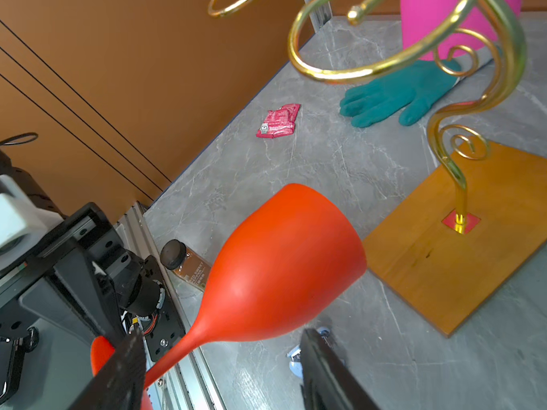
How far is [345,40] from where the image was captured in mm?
666

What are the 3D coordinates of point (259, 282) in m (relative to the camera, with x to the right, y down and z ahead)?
(-0.010, 0.042, 0.163)

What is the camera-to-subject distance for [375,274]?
0.366 m

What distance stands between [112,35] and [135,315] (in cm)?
54.4

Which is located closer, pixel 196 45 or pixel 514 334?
pixel 514 334

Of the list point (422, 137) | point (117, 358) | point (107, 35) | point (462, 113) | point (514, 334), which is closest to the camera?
point (117, 358)

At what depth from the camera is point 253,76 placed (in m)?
0.744

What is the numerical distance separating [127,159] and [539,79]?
758mm

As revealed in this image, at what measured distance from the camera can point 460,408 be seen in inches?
11.66

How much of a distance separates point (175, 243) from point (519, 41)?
0.393 m

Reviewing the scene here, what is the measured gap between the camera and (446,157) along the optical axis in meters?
0.293

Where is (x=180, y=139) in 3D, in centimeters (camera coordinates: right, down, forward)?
(-25.6, -16.9, 69.8)

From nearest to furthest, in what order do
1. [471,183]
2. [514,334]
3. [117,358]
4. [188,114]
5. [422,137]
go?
[117,358], [514,334], [471,183], [422,137], [188,114]

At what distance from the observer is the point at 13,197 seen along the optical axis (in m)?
0.112

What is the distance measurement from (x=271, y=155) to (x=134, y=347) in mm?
513

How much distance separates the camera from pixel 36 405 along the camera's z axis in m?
0.486

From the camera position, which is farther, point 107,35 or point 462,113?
point 107,35

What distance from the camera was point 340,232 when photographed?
0.571ft

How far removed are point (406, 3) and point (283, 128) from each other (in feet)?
1.116

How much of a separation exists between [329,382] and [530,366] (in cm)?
31.5

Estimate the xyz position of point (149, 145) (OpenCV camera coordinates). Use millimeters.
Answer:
(-326, -148, 653)

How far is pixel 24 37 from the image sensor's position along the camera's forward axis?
1.360 ft

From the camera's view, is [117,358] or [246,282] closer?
[117,358]
